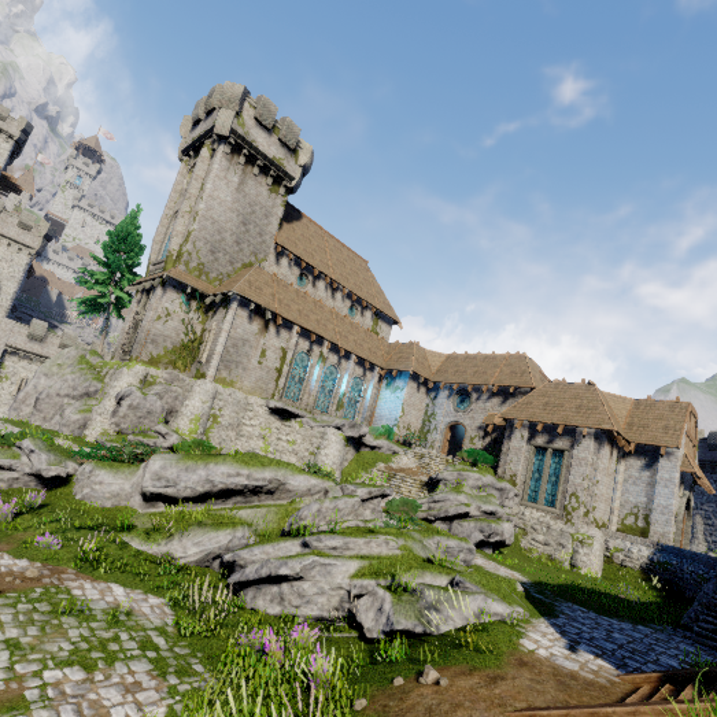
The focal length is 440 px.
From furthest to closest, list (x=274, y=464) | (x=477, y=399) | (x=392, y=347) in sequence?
(x=392, y=347), (x=477, y=399), (x=274, y=464)

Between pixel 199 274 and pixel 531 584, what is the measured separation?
26.0 m

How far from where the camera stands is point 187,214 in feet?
99.0

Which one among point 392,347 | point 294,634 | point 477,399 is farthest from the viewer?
point 392,347

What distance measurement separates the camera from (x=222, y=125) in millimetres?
30485

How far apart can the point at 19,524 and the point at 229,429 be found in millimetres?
13648

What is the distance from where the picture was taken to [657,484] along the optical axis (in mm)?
24413

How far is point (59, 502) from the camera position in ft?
51.5

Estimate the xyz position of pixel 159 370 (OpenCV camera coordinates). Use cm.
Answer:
(-1241, 83, 2746)

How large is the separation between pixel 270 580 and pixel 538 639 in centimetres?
687

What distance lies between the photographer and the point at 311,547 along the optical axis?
505 inches

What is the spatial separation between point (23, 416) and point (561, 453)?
34361 millimetres

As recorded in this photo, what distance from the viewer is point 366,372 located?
36.6 m

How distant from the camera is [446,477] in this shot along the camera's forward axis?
24229mm

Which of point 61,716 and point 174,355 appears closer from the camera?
point 61,716

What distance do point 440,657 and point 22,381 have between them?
176 feet

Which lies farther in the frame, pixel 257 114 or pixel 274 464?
pixel 257 114

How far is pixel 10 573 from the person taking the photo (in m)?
10.4

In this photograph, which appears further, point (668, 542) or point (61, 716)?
point (668, 542)

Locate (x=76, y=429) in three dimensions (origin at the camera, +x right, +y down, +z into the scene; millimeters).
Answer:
(-16118, 4123, 24950)

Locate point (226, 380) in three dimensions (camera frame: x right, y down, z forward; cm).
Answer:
(-832, 145, 2775)

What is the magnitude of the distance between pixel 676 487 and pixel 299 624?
22.8 metres

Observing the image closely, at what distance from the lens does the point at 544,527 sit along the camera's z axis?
24.6m
